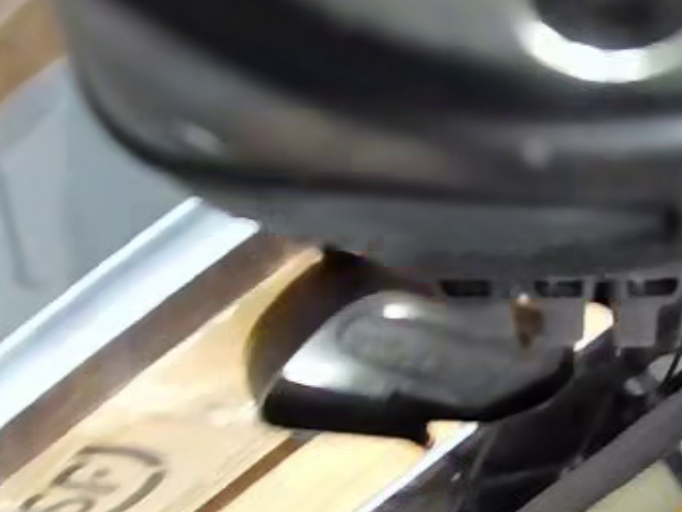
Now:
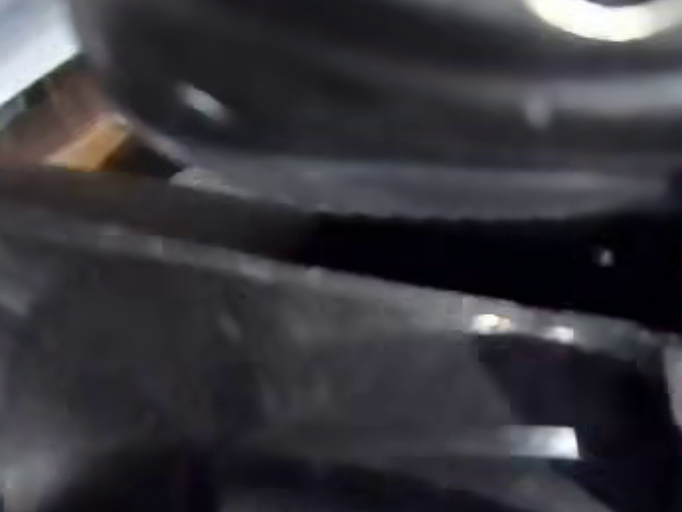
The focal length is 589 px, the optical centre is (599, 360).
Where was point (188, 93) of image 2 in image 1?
on the gripper
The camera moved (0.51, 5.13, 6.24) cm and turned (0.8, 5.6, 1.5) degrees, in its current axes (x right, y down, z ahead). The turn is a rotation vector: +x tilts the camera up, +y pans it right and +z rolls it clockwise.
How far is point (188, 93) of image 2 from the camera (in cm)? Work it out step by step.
In image 1: it moves with the camera, so can't triangulate
Depth by eye ≈ 4.5 cm
